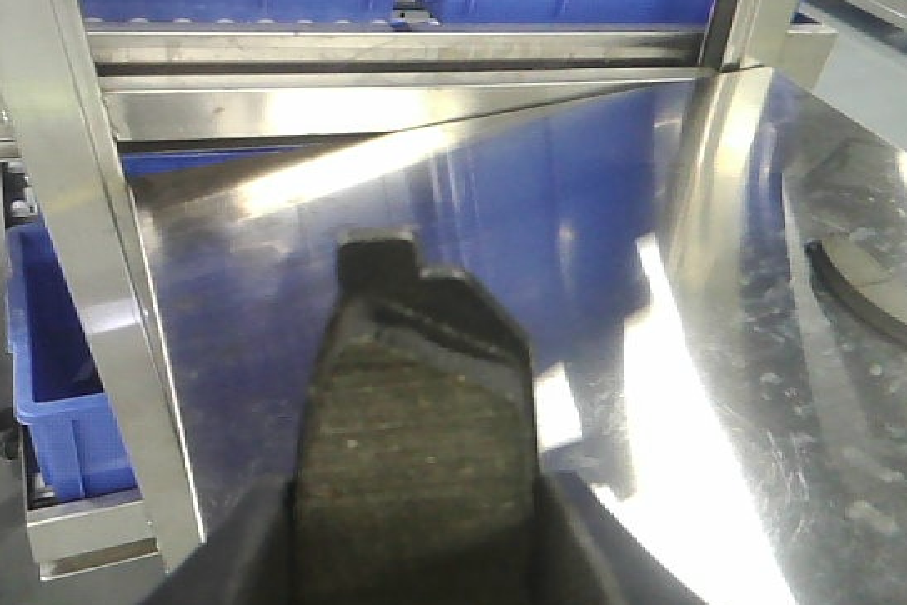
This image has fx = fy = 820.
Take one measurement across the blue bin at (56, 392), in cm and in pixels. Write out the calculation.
Actual size ≈ 30.2 cm
Endpoints: (10, 264), (94, 496)
Size in the image = √((94 − 10)² + (496 − 264)²) = 247 px
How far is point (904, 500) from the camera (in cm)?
42.3
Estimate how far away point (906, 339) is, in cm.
51.1
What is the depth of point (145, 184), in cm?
63.5
